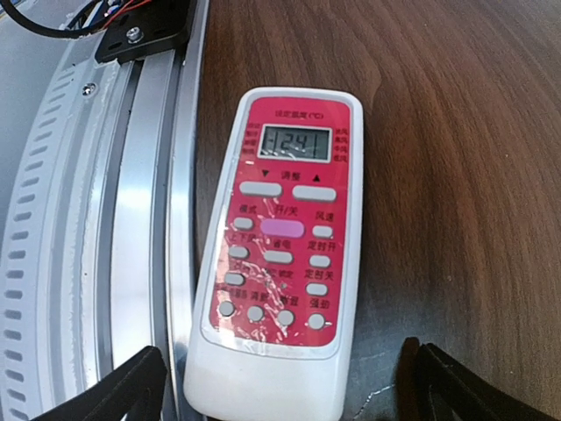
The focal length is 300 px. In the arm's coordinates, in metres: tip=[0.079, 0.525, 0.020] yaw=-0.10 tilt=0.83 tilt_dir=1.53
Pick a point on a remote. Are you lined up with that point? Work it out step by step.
Remote: at (269, 353)
Spot straight below the gripper: (289, 368)
Offset right in the picture: about -0.006 m
Offset up in the picture: about 0.006 m
Picture right, in the arm's axes = (cos(yaw), sin(yaw)) = (cos(-0.10), sin(-0.10)) = (0.995, -0.100)
Picture up, in the arm's axes = (-sin(yaw), cos(yaw)) = (0.100, 0.995)
Move = offset right * picture right + offset up * picture up = -0.006 * (0.995, -0.100) + 0.006 * (0.100, 0.995) = (-0.005, 0.007) m
Goal = tip + move = (0.079, 0.525) + (-0.005, 0.007) = (0.074, 0.532) m
Length of the move = sqrt((-0.005)^2 + 0.007^2) = 0.009 m
Lined up (within 0.02 m)? 0.009 < 0.02, so yes
